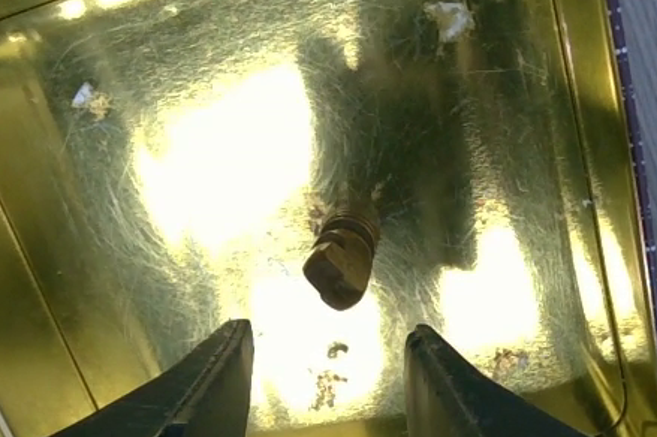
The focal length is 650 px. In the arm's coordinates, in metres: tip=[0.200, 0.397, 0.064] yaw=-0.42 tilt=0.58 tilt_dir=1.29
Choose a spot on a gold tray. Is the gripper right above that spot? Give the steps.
Gold tray: pixel (104, 118)
Spot straight below the gripper: (327, 318)
Error right in the picture ≈ -0.067 m
Error up in the picture ≈ 0.043 m
Picture right, in the arm's axes = (cos(yaw), sin(yaw)) = (cos(-0.42), sin(-0.42)) = (0.913, -0.408)
Picture up, in the arm's axes = (-sin(yaw), cos(yaw)) = (0.408, 0.913)
Move = error right × picture right + error up × picture up = -0.067 × (0.913, -0.408) + 0.043 × (0.408, 0.913) = (-0.044, 0.067) m
Goal = tip + move = (0.200, 0.397) + (-0.044, 0.067) = (0.156, 0.464) m
Distance to move = √((-0.044)² + 0.067²) = 0.080 m
Lined up (within 0.02 m)? 0.080 ≥ 0.02, so no
